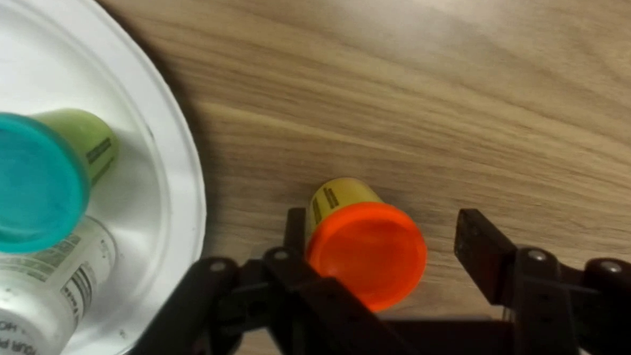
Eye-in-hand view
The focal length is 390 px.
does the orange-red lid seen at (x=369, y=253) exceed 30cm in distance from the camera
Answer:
No.
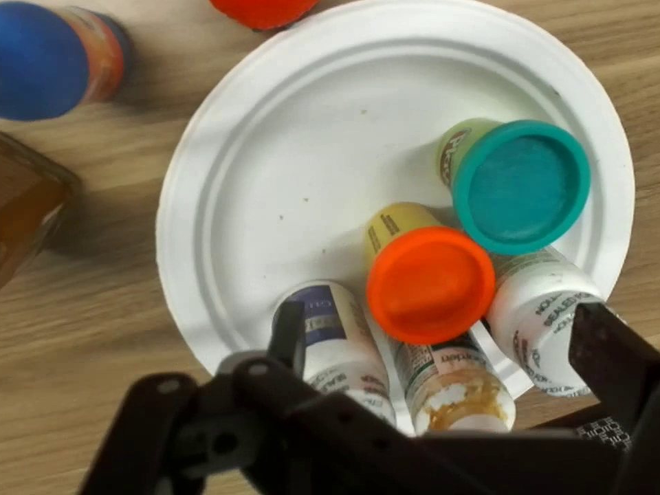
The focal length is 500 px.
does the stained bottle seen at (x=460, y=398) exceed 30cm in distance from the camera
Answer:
No.
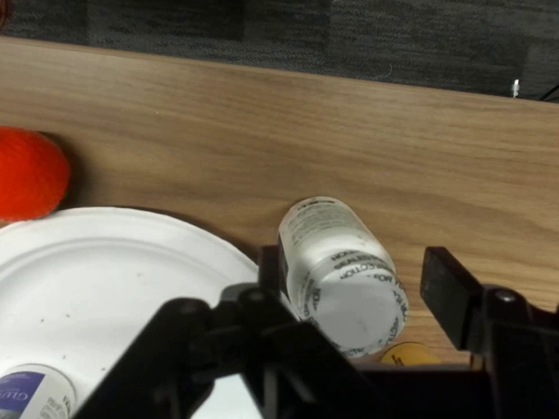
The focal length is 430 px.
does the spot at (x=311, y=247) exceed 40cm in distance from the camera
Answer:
No.
